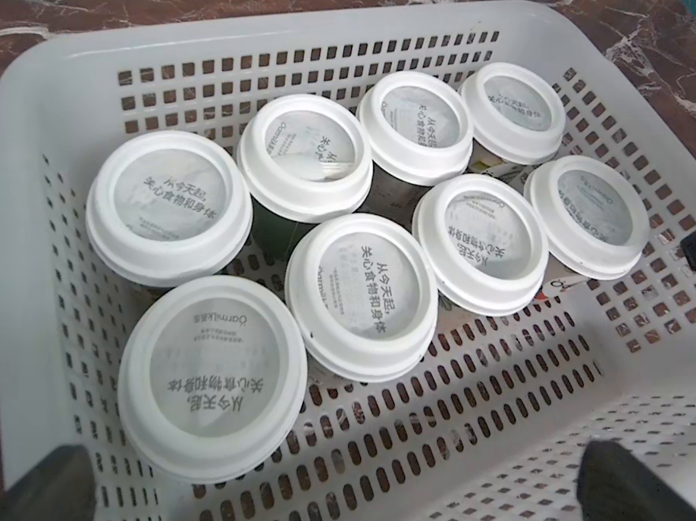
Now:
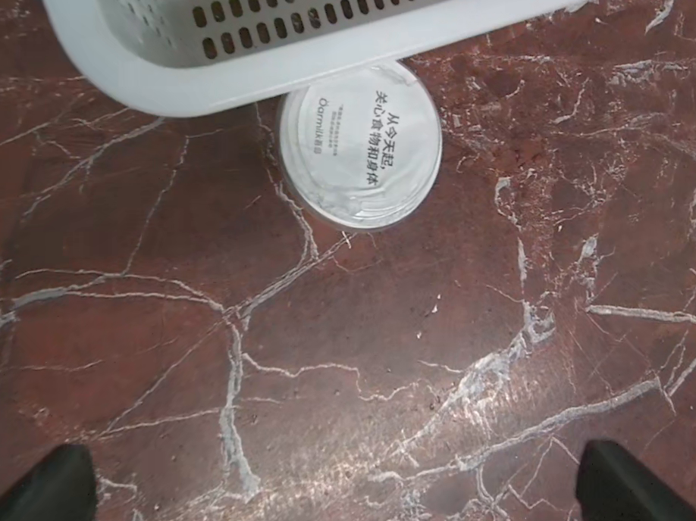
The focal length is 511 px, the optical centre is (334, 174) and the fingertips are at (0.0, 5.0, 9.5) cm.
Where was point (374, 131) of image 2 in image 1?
out of view
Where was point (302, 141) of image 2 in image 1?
out of view
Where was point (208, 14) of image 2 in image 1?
[217, 518]
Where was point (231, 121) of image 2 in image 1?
out of view
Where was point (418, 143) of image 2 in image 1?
out of view
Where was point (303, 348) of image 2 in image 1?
out of view
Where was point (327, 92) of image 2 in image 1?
out of view
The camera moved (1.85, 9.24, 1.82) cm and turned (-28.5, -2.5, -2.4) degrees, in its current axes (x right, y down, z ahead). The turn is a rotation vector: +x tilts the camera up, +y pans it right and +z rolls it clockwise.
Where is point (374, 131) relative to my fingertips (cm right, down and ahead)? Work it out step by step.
Same point in image 1: out of view, so can't triangulate
Depth ≈ 21.9 cm
Right of the camera = (x − centre x) × depth / focal length = (374 − 334) × 21.9 / 511 = 1.7 cm
Down from the camera = (y − centre y) × depth / focal length = (131 − 174) × 21.9 / 511 = -1.8 cm
From the fingertips = (right, down, depth) − fingertips = (1.7, -1.8, 21.9) − (0.0, 5.0, 9.5) = (1.7, -6.8, 12.4) cm
Would closing now pinch that exact spot? no
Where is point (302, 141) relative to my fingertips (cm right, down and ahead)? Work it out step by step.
Same point in image 1: out of view, so can't triangulate
Depth ≈ 20.8 cm
Right of the camera = (x − centre x) × depth / focal length = (302 − 334) × 20.8 / 511 = -1.3 cm
Down from the camera = (y − centre y) × depth / focal length = (141 − 174) × 20.8 / 511 = -1.3 cm
From the fingertips = (right, down, depth) − fingertips = (-1.3, -1.3, 20.8) − (0.0, 5.0, 9.5) = (-1.3, -6.3, 11.3) cm
Would closing now pinch that exact spot? no
